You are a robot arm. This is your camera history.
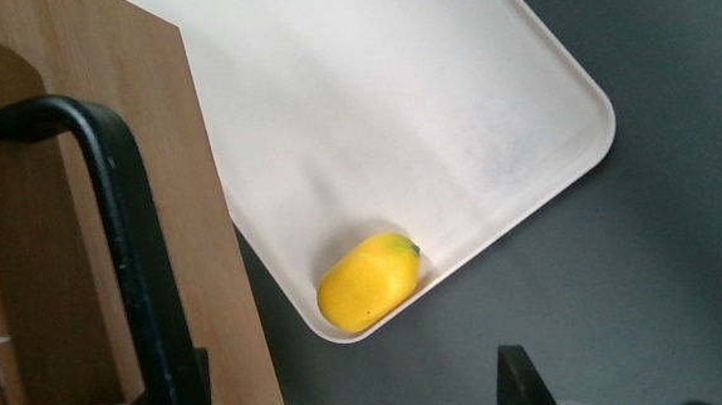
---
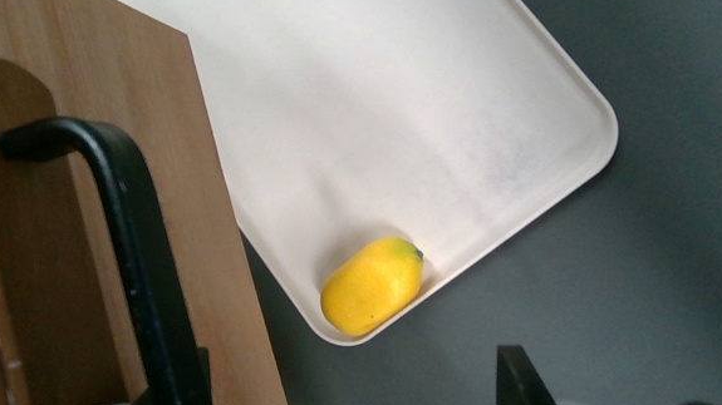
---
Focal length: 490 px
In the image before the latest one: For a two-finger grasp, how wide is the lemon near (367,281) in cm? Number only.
4.8
